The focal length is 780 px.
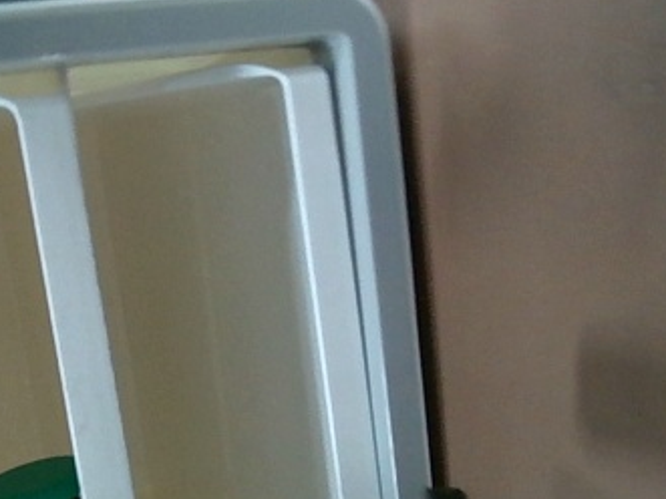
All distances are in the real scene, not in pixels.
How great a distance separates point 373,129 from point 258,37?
0.038 metres

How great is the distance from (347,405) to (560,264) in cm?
7.4

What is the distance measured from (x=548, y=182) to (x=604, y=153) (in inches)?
0.65

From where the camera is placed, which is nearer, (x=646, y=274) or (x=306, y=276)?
(x=646, y=274)

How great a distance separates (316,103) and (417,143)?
2.8cm

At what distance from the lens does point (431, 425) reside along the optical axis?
0.218 meters

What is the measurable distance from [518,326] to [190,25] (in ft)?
0.329

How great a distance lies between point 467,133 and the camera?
183mm

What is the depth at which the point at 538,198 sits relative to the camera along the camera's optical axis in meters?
0.166

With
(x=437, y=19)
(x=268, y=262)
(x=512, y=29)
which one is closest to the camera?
(x=512, y=29)

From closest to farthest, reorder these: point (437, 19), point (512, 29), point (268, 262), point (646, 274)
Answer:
point (646, 274) → point (512, 29) → point (437, 19) → point (268, 262)

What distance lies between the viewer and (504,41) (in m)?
0.168

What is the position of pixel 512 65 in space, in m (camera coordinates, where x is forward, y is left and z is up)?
(0.166, -0.037, 0.038)

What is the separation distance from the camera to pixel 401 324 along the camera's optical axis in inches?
8.22

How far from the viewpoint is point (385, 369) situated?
0.207 metres

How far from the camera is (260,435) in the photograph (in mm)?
251

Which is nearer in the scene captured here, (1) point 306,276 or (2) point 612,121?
(2) point 612,121

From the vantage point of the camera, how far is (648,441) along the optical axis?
0.149m

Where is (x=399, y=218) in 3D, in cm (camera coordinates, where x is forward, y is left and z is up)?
(20.6, -1.7, 0.8)

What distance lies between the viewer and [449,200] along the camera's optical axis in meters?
0.194

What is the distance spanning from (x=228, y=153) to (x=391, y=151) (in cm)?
5.6

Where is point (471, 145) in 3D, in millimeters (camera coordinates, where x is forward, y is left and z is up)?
(183, -31, 24)

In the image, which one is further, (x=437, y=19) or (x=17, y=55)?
(x=437, y=19)
